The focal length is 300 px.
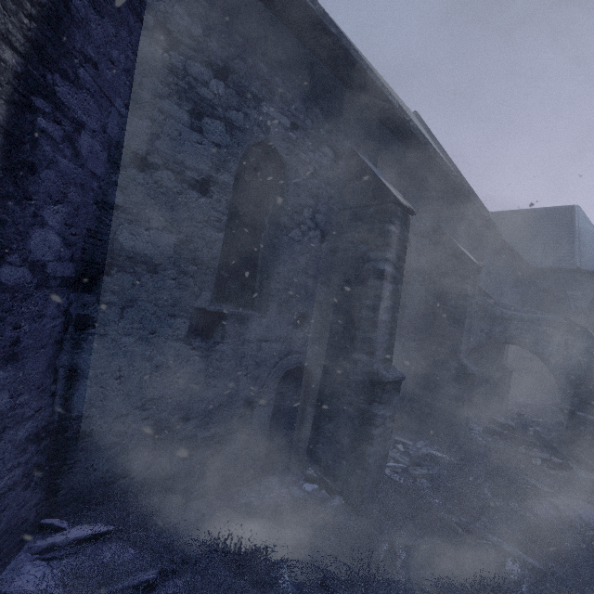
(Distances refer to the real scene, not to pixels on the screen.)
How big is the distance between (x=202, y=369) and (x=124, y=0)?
4.18 metres

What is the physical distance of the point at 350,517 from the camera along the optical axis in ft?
14.6

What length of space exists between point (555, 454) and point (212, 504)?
8784 mm

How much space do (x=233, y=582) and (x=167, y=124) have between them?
5052 millimetres

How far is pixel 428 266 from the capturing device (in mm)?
8516

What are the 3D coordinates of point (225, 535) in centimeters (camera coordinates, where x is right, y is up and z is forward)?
(-84, -281, 350)

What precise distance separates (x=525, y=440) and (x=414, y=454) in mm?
3896

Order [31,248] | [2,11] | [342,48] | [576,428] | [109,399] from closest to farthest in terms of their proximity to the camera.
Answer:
[2,11], [31,248], [109,399], [342,48], [576,428]

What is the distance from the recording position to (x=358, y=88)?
541 cm

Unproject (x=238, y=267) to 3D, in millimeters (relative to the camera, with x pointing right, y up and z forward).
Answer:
(-935, 471, 4785)

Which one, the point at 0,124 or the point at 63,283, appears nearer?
the point at 0,124

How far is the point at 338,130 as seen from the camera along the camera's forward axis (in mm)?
5512

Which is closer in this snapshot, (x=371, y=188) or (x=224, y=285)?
(x=224, y=285)

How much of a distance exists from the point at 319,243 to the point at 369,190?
1.26m

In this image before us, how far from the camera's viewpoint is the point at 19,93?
6.94 feet

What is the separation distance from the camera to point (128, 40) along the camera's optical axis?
3105mm

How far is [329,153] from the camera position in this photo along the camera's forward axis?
5.43 metres

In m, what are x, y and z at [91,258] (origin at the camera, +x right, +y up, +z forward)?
(-2.21, 0.41, 3.20)

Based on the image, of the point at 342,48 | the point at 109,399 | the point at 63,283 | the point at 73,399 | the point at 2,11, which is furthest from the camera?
the point at 342,48

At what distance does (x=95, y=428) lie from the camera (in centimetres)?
338

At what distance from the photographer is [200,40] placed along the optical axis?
12.2ft

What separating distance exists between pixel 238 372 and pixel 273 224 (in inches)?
97.3

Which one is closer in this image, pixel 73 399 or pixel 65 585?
pixel 65 585
